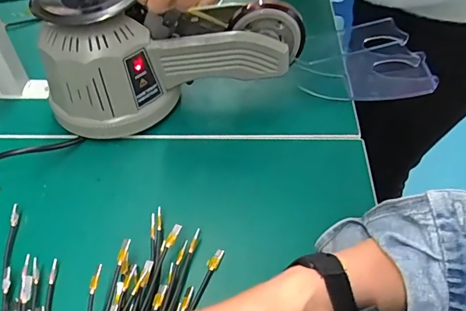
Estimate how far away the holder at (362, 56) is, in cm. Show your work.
Opposite edges: (298, 74), (425, 57)
True size ≈ 15.4 cm
Size in pixels = √((425 - 298)² + (74 - 57)²) = 128 px
Focal length ≈ 410 px
Distance = focal length · true size / size in pixels = 410 · 15.4 / 128 = 49.3 cm
